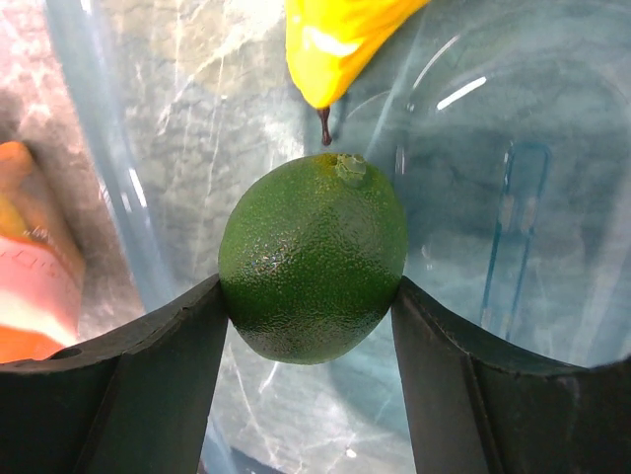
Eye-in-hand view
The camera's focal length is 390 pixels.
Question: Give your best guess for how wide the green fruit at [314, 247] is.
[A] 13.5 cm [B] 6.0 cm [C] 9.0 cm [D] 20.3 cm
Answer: [B] 6.0 cm

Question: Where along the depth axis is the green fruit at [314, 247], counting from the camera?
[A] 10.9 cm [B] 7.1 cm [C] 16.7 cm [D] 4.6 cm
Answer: [A] 10.9 cm

